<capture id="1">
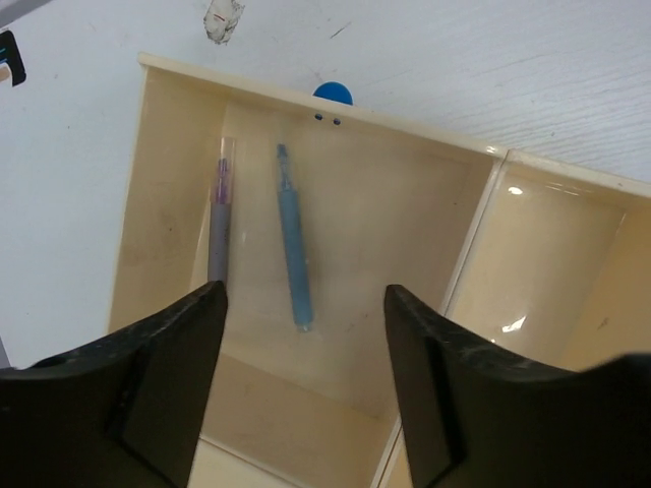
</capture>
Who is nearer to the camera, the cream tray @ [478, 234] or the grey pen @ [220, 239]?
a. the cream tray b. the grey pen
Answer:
a
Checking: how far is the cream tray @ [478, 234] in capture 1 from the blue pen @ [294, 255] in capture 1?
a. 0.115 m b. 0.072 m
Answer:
a
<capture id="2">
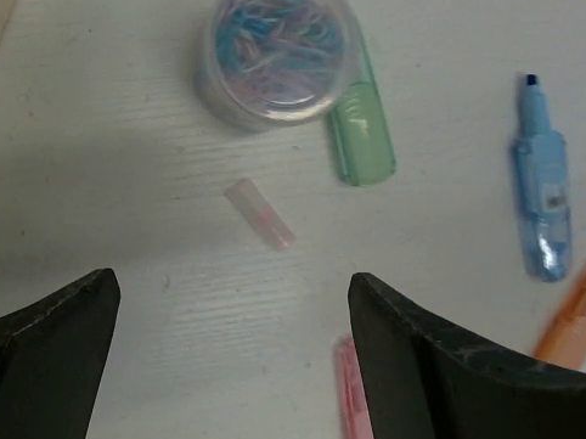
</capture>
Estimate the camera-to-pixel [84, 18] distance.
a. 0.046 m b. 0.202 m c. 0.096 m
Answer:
b
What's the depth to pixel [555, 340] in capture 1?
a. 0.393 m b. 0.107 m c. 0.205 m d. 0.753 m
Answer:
c
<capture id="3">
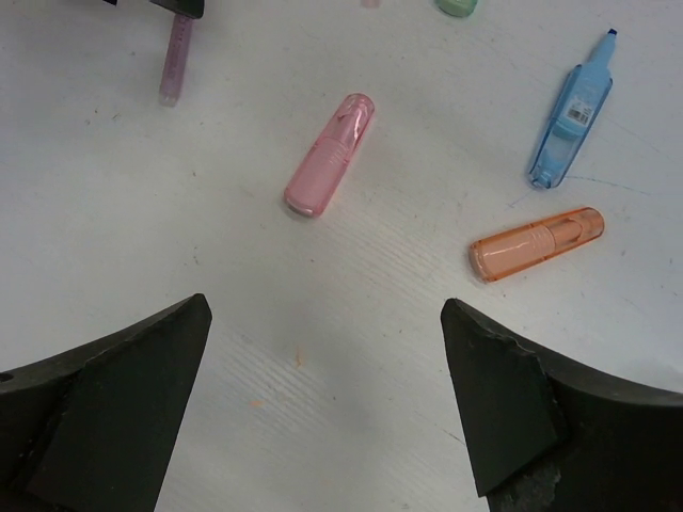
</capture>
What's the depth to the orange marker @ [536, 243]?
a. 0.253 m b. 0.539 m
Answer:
a
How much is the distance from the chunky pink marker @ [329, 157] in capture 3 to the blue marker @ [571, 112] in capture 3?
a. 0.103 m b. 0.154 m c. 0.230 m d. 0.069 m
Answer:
b
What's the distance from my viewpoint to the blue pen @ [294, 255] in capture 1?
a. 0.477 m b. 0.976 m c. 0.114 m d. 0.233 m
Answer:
d
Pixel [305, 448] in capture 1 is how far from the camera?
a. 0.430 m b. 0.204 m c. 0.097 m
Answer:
b
